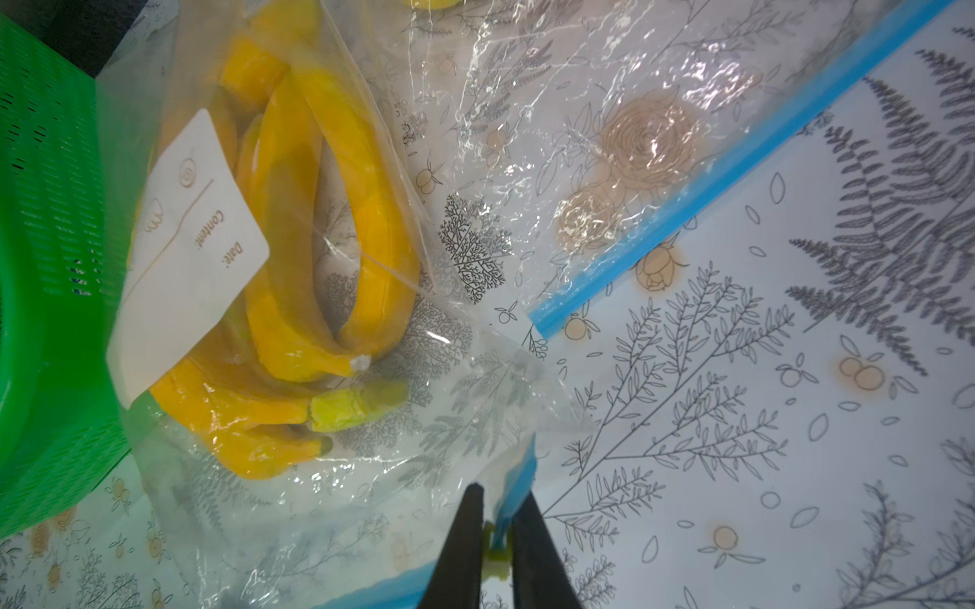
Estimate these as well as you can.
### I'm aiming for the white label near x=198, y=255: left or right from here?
left

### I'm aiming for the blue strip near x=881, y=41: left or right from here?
right

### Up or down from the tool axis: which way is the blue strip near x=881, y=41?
up

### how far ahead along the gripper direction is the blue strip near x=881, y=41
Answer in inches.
about 4.2 inches

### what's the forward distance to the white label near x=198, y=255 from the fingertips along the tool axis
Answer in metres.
about 0.089 metres

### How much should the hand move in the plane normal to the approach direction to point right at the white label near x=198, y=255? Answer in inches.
5.5 inches to the left, 1.5 inches up

